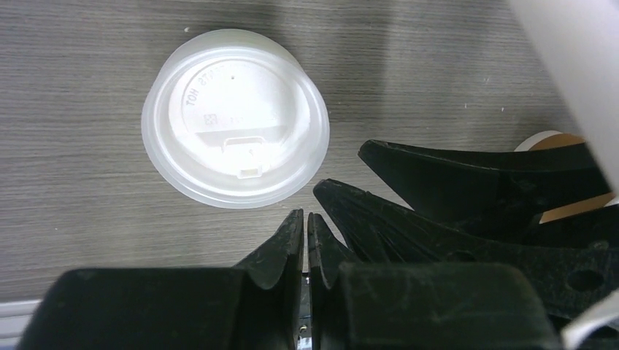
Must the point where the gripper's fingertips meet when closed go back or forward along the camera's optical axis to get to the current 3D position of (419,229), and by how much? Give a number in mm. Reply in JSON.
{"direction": "back", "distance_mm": 26}

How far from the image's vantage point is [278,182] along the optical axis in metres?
0.18

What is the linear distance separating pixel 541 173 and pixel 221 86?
0.469ft

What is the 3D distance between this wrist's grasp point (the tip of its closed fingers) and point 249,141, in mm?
50

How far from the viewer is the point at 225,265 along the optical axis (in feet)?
0.95

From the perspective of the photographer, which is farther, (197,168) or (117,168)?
(117,168)

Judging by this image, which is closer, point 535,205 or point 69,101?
point 535,205

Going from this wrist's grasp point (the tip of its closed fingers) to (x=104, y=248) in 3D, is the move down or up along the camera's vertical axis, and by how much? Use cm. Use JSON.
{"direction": "down", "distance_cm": 4.0}

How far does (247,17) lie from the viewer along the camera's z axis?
184mm

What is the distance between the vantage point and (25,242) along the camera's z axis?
0.24 metres

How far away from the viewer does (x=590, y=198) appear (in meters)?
0.12

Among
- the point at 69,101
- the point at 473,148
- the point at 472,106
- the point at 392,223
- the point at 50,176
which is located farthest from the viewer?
the point at 473,148

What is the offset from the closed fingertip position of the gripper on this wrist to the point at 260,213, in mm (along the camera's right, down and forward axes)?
(-38, 12, 114)

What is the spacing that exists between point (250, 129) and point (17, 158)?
16.5 cm

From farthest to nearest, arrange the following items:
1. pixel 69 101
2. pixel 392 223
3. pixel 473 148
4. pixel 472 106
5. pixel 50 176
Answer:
1. pixel 473 148
2. pixel 472 106
3. pixel 50 176
4. pixel 69 101
5. pixel 392 223

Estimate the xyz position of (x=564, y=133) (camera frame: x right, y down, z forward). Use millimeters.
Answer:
(212, -36, 259)

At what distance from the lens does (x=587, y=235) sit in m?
0.11

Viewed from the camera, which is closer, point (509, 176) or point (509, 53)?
point (509, 176)

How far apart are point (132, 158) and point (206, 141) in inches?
3.58

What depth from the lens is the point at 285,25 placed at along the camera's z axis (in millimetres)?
190

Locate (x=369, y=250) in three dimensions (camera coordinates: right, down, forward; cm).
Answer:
(2.6, 3.2, 13.7)

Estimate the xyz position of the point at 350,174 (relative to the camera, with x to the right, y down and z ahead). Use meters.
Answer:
(0.033, -0.002, 0.258)

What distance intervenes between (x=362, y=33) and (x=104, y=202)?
0.717 ft

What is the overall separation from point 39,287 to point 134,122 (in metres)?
0.18

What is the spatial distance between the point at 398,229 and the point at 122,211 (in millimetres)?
210

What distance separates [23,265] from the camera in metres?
0.25

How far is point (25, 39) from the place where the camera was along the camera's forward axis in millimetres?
170
